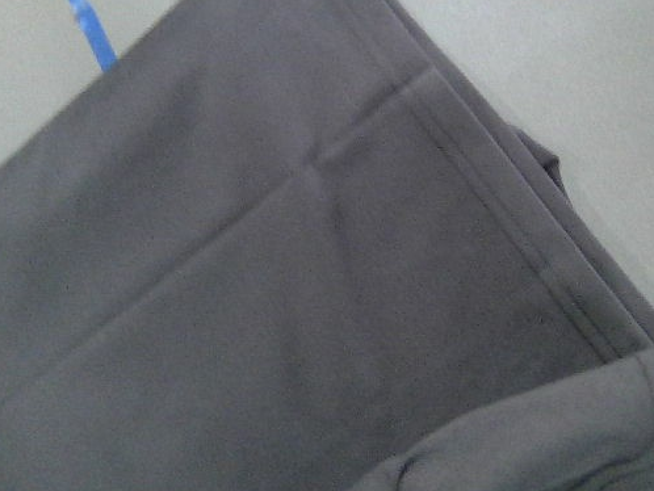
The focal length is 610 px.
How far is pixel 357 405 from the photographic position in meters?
0.277

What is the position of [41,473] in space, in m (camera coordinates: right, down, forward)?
(-0.143, 0.114, 0.319)

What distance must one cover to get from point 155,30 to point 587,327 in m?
0.250

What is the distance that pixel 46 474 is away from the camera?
318 mm

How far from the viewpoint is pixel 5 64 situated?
33.0cm

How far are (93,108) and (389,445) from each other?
221mm

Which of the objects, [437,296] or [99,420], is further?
[99,420]

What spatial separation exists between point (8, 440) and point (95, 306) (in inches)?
3.31

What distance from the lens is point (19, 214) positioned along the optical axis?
1.058ft

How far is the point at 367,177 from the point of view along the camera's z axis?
280 mm

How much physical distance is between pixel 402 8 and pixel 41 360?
25.1 cm

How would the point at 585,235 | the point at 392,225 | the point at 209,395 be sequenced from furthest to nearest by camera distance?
the point at 209,395
the point at 392,225
the point at 585,235

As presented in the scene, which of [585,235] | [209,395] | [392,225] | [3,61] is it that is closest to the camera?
[585,235]

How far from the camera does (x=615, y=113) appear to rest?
0.257 metres

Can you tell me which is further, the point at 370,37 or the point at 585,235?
the point at 370,37

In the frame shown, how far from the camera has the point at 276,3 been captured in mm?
292

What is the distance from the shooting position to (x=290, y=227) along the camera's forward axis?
0.287 m

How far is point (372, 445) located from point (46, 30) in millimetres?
268

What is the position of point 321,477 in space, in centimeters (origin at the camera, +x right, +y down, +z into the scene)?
(-0.2, 10.5, 28.1)

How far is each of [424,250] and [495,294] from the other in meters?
0.037

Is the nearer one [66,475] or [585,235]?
[585,235]

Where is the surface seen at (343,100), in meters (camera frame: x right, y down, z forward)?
(0.008, -0.068, 0.281)

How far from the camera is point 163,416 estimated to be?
30.2 centimetres
